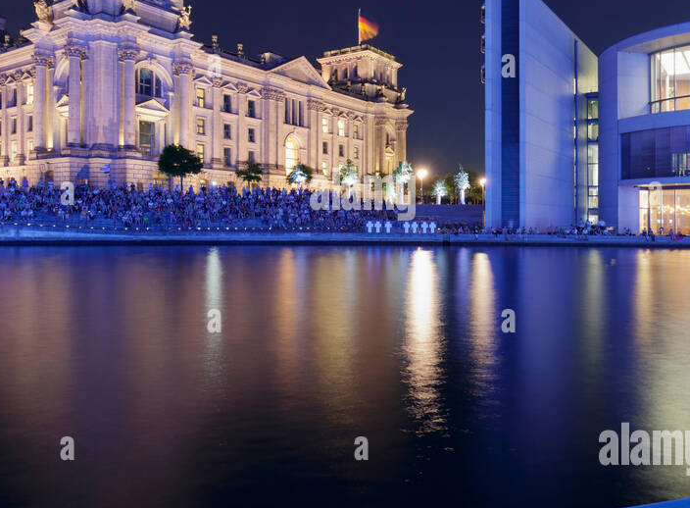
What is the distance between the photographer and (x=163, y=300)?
17.7m

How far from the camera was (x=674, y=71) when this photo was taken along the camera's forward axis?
6662cm

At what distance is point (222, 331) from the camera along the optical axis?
13059mm

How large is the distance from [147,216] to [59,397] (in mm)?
48031

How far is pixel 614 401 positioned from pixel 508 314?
7080 mm

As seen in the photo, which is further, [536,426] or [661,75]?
[661,75]

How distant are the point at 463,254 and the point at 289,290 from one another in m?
23.6

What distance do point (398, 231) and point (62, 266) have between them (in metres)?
34.9

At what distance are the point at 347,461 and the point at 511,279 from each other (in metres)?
19.3

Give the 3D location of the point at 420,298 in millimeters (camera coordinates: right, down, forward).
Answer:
(2048, 1194, 18309)

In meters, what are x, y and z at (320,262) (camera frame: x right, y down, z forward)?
(-1.16, 0.40, 33.34)

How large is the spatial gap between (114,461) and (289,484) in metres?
1.76

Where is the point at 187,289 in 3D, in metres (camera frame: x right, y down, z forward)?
(-4.66, 1.06, 20.42)

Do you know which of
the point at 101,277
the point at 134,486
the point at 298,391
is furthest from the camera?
the point at 101,277

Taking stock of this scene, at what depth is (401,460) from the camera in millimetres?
6255

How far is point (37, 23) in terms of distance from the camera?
260 ft

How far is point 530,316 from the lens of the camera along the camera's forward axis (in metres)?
15.2

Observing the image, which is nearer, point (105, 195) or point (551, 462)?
point (551, 462)

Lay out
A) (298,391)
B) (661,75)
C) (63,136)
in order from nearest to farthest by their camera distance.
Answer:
(298,391)
(661,75)
(63,136)

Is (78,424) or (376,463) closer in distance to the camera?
(376,463)

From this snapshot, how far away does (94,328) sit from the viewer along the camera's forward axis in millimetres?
13462

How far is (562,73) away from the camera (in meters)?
74.8

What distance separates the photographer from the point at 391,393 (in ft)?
28.0
